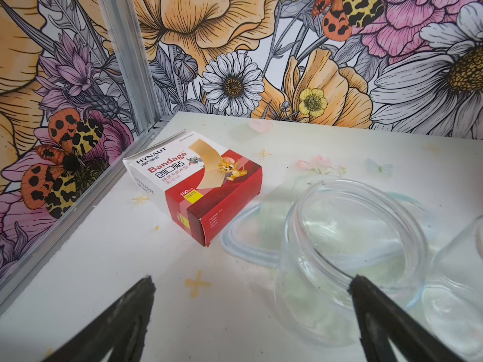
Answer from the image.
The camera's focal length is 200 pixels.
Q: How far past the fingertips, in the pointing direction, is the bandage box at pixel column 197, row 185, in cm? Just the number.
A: 13.0
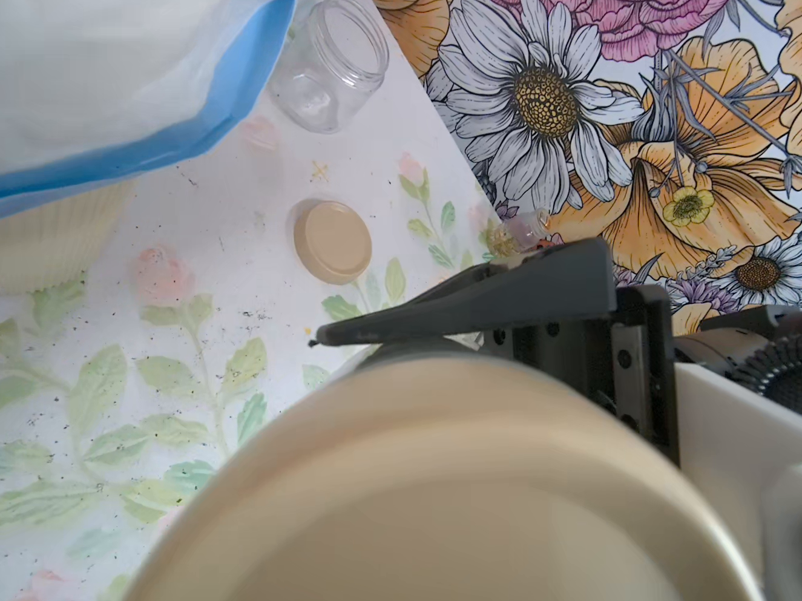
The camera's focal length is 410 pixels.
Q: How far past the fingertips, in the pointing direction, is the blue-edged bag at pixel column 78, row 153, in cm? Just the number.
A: 7.6
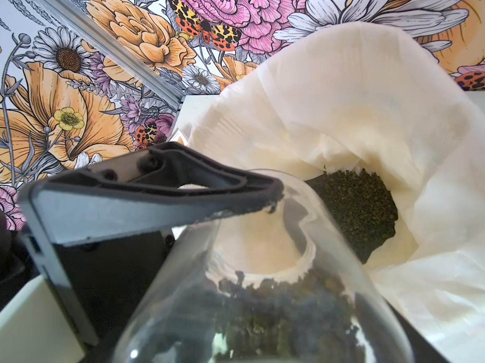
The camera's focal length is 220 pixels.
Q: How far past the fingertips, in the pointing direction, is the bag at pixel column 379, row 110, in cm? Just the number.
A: 20.6
